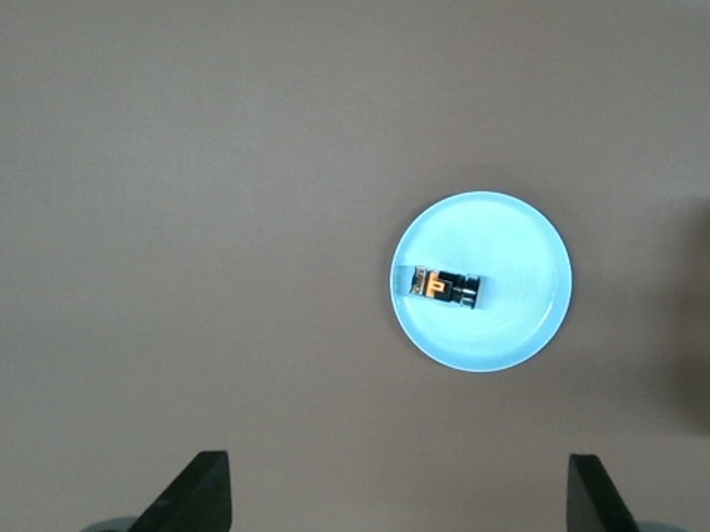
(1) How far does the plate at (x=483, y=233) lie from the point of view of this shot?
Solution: Approx. 23.7 inches.
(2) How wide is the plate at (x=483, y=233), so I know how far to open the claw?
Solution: Approx. 7.4 inches.
